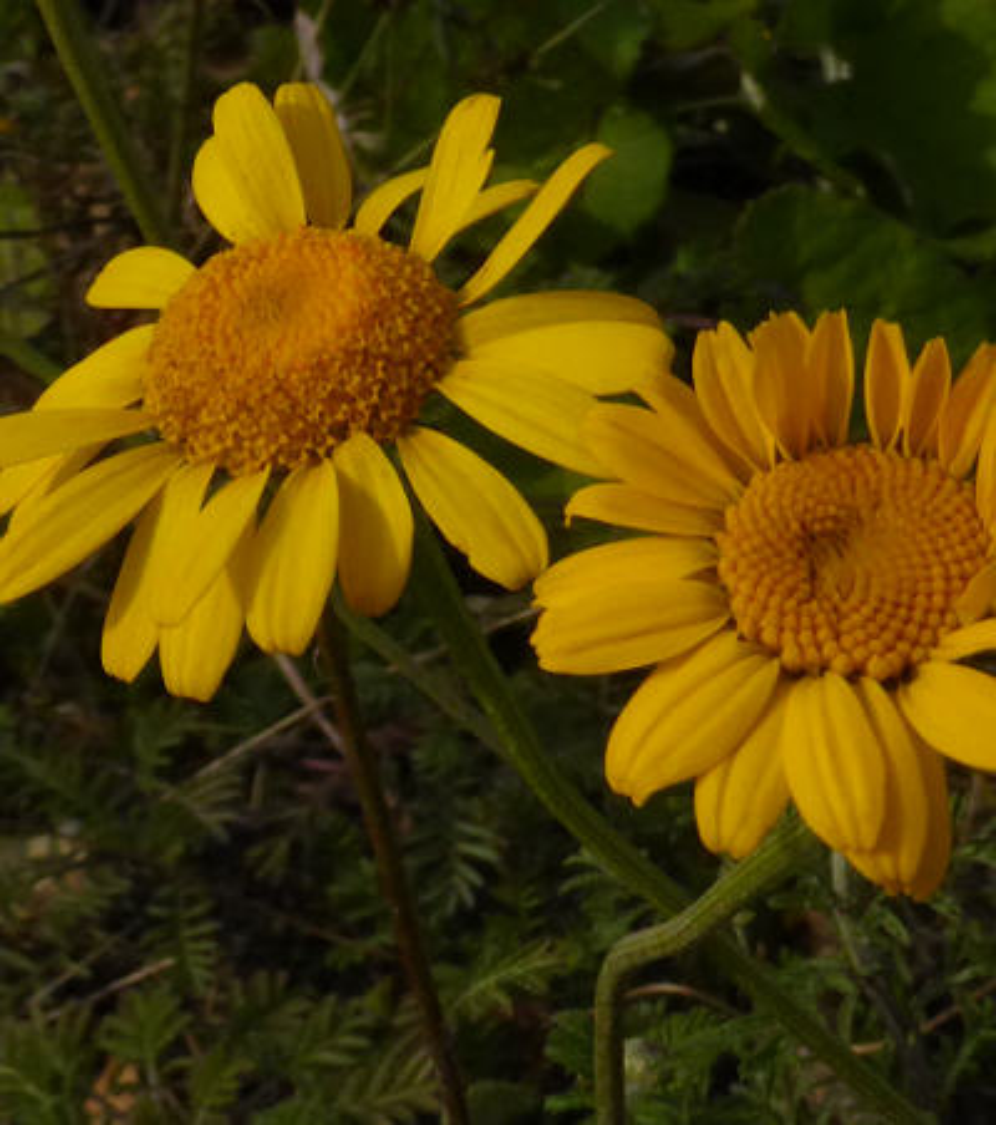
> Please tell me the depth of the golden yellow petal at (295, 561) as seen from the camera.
12.4 cm.
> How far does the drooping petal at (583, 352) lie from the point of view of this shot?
13.1 cm from the camera.
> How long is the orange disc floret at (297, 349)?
close to 1.7 cm
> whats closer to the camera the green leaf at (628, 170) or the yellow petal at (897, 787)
That would be the yellow petal.
